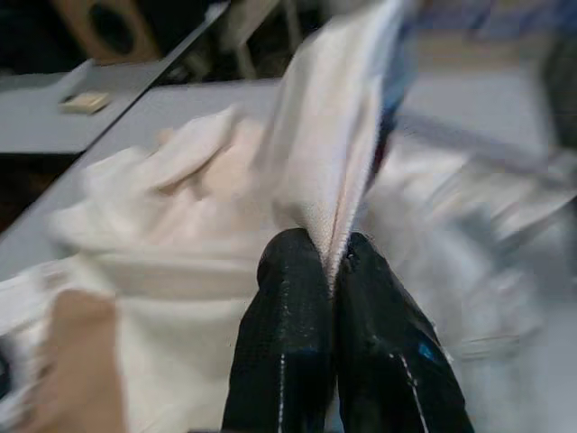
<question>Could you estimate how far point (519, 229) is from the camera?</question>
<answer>319 mm</answer>
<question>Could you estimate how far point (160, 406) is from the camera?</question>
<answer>250 mm</answer>
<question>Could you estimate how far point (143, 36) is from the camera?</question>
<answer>817 mm</answer>
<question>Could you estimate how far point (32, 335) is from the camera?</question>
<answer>328 mm</answer>
